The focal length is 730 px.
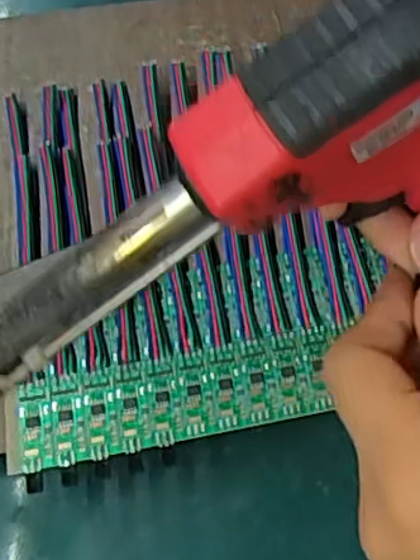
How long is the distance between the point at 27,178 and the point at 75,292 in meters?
0.154

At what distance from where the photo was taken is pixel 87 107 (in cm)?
32.9

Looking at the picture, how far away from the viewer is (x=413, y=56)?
0.472 feet

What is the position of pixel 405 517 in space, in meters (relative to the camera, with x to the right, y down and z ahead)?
(0.045, 0.055, 0.170)

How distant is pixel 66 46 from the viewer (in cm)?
33.9

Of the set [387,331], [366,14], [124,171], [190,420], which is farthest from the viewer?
[124,171]

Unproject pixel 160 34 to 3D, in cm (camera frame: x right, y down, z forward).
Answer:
(-2.4, -11.6, 33.9)

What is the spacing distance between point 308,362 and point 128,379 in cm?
6.9

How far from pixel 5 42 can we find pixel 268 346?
19.0 cm

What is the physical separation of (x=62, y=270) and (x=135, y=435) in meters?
0.115

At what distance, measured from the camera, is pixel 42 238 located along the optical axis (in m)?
0.311

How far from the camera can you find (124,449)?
0.904ft

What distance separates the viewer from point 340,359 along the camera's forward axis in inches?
7.77

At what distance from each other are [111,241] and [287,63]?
58 millimetres

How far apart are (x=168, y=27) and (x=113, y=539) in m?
0.225

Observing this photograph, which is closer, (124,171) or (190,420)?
(190,420)

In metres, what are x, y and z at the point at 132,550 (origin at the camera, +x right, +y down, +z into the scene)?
(-0.029, 0.103, 0.294)

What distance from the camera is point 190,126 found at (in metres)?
0.163

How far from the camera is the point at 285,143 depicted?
15.2 centimetres

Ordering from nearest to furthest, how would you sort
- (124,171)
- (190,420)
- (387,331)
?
1. (387,331)
2. (190,420)
3. (124,171)

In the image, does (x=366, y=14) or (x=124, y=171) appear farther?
(x=124, y=171)

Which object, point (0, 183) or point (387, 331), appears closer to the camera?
point (387, 331)

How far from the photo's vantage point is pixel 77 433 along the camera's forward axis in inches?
10.98
